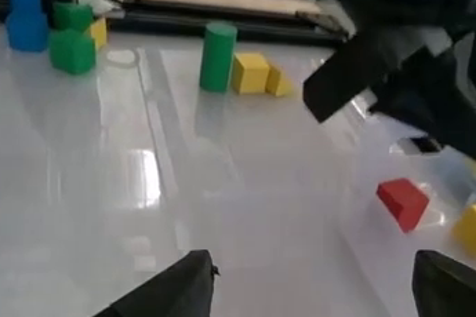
Going from the bottom of the image toward the top, which do you get to later: the green cylinder at [218, 47] or the red block at [406, 200]?
Answer:
the green cylinder
Pushing the red block at [406, 200] leftward: does that bring it nearer the image centre?
Answer:
yes
Reading the picture like a line of English text, which of the red block at [406, 200] or the yellow block at [249, 76] would you reach last?
Answer:
the red block
Cropping in from just one edge, from which edge, bottom or top, would the red block at [406, 200] survive longer than the green cylinder at [218, 47]?
Answer:
top
